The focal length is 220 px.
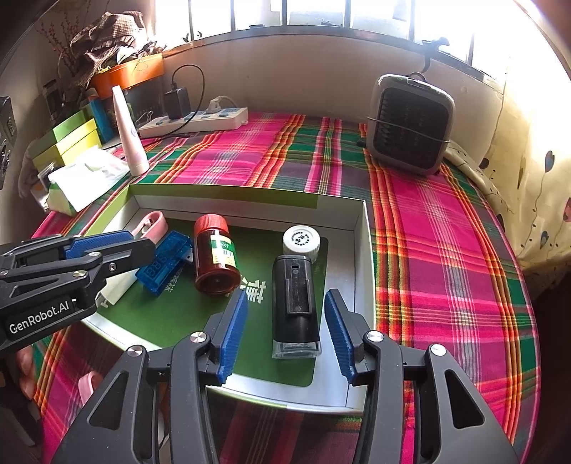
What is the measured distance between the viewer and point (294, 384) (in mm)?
108

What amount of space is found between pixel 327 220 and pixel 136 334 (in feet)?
0.582

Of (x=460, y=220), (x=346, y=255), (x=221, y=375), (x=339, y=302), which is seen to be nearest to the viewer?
(x=221, y=375)

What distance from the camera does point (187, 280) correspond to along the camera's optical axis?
156mm

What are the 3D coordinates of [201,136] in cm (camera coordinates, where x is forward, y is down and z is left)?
(34.7, -18.7, 14.9)

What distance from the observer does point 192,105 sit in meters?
0.508

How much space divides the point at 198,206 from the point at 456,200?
0.326m

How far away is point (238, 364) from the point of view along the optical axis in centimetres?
11.7

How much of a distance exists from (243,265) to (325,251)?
0.065m

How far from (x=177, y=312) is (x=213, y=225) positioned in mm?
69

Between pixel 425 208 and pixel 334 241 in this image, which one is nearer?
pixel 334 241

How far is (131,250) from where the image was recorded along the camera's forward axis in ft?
0.368

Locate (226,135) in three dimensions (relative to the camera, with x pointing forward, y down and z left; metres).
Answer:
(0.342, -0.180, 0.100)

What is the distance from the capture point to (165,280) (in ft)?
0.491

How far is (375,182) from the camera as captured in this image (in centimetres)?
24.5

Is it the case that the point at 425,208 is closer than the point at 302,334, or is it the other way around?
the point at 302,334

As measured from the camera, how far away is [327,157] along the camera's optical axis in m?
0.279

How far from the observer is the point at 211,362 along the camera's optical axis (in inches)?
2.71

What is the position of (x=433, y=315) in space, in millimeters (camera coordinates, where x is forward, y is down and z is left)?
(133, 58, -114)

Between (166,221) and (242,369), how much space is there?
159 mm

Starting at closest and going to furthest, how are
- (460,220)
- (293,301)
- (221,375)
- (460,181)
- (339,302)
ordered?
(221,375)
(339,302)
(293,301)
(460,220)
(460,181)

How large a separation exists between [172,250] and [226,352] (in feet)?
0.367

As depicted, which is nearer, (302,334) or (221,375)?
(221,375)
